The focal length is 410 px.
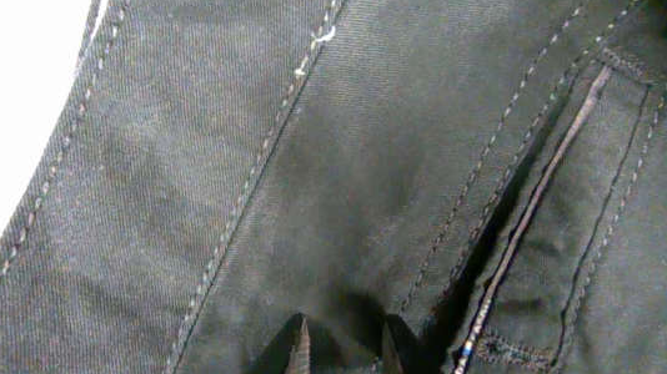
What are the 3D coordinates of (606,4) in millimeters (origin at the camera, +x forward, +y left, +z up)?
(102, -71, 48)

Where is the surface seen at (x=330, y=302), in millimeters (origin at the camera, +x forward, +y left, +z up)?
(97, 1, -28)

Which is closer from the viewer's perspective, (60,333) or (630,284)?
(60,333)

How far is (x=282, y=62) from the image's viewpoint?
0.09 meters

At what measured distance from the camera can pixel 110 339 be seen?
0.09 meters

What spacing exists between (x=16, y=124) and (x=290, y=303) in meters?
0.07

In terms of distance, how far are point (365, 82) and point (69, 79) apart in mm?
61

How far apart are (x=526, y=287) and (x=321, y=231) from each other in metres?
0.06

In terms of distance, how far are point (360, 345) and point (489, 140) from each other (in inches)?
2.43

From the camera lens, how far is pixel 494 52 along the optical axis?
0.324 ft

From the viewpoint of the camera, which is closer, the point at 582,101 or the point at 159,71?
the point at 159,71

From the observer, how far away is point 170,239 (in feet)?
0.29

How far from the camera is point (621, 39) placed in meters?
0.10

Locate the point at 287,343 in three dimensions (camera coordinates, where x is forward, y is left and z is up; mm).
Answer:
(77, 9, -30)

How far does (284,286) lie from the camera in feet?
0.31

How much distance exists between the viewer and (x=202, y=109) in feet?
0.28

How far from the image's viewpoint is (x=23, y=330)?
87 mm

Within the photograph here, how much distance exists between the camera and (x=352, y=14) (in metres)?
0.09

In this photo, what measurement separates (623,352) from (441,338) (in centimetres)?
5.9

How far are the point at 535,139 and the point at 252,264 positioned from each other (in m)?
0.08

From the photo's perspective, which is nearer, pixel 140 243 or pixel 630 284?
pixel 140 243
